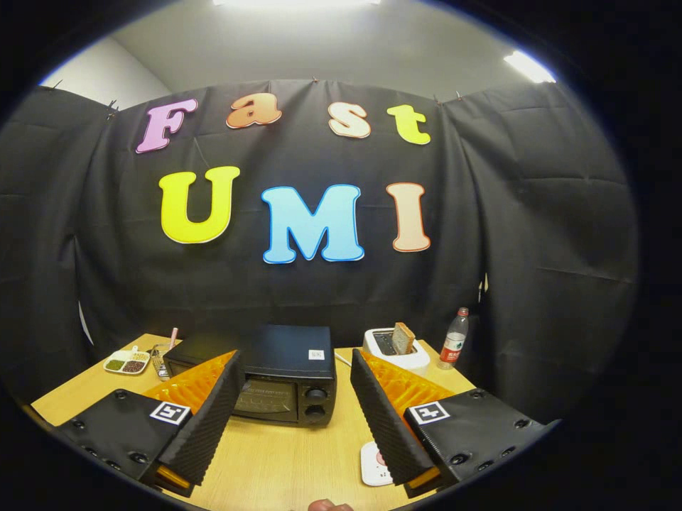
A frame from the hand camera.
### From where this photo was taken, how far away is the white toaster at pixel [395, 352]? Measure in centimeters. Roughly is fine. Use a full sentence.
The estimated depth of the white toaster at pixel [395, 352] from the camera is 49 centimeters.

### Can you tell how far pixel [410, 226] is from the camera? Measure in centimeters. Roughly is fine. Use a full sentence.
Relative to the camera, pixel [410, 226] sits at a depth of 89 centimeters.

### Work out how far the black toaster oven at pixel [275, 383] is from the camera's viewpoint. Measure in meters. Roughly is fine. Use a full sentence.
The depth of the black toaster oven at pixel [275, 383] is 0.32 meters.

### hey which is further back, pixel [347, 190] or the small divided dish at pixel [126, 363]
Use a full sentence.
Comparing how far pixel [347, 190] and the small divided dish at pixel [126, 363] are from the camera, the farther is pixel [347, 190].

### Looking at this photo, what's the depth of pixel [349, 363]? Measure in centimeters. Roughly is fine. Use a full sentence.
The depth of pixel [349, 363] is 66 centimeters.

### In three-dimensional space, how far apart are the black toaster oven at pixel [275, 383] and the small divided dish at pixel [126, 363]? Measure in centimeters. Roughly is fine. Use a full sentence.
The direct distance between the black toaster oven at pixel [275, 383] and the small divided dish at pixel [126, 363] works out to 55 centimeters.

